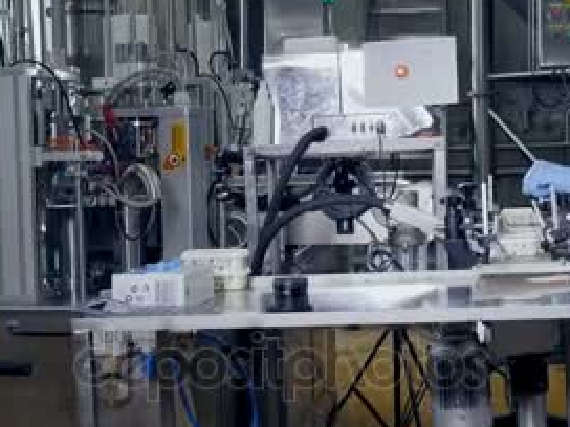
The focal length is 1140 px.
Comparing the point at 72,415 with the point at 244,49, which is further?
the point at 244,49

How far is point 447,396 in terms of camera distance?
5.87 feet

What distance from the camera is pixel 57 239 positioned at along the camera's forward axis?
243 cm

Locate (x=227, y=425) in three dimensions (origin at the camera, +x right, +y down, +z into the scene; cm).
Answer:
(-12, 43, 229)

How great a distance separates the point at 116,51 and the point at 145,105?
0.61 m

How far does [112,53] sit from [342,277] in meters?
1.27

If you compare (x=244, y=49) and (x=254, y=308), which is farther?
(x=244, y=49)

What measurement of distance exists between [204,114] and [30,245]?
65 cm

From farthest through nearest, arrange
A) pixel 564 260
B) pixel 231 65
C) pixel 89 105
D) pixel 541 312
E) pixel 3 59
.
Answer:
1. pixel 231 65
2. pixel 3 59
3. pixel 89 105
4. pixel 564 260
5. pixel 541 312

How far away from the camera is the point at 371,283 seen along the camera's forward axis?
200cm

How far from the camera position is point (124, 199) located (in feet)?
8.05

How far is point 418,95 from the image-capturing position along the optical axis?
2.46 m

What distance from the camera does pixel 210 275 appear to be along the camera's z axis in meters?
1.91

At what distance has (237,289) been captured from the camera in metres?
1.96

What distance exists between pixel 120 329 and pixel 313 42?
56.9 inches

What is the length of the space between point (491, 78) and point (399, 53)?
3.18 m

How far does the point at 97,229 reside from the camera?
8.77 feet

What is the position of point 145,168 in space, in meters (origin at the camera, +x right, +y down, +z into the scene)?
(-0.31, -0.10, 2.51)

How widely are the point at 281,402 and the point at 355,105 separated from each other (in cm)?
77

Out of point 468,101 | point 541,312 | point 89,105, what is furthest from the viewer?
point 468,101

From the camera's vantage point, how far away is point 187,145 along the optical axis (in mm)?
2563

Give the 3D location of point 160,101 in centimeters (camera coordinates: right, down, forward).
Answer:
(-30, -27, 278)
